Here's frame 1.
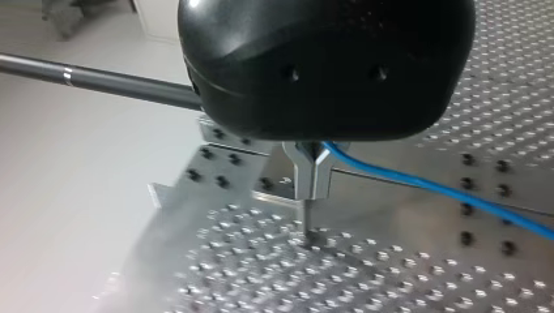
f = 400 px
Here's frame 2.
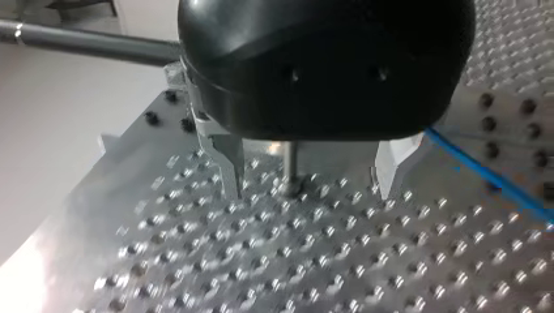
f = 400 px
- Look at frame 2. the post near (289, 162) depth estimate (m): 0.24
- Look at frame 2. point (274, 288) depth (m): 0.20
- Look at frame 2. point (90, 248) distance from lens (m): 0.22
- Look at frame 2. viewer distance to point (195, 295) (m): 0.20
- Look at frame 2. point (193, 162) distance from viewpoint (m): 0.27
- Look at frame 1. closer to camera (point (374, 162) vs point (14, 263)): point (374, 162)
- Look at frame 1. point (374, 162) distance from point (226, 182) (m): 0.14
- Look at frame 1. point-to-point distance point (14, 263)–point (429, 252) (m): 1.26
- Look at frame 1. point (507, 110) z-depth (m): 0.42
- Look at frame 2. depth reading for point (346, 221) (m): 0.23
